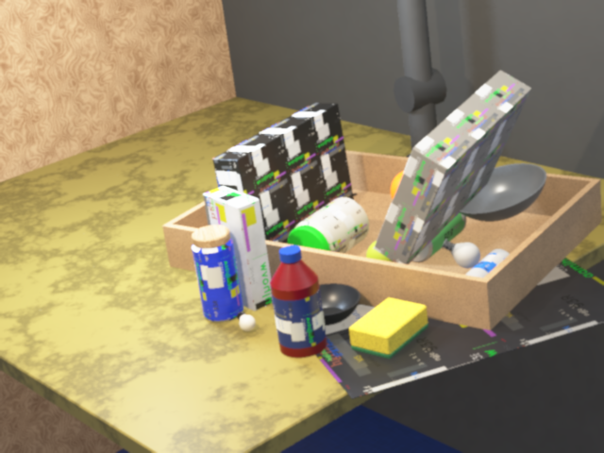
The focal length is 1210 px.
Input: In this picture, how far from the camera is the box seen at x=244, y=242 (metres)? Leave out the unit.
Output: 1.79
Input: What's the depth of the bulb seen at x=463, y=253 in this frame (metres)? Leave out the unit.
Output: 1.78
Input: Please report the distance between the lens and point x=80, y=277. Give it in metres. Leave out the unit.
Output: 2.04
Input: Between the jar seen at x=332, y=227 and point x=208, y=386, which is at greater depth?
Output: jar seen at x=332, y=227
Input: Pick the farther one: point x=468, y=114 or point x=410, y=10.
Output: point x=410, y=10
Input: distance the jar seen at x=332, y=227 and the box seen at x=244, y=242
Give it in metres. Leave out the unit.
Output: 0.18
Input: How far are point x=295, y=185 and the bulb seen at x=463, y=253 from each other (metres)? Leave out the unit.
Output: 0.36
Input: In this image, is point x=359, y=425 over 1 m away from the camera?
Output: yes
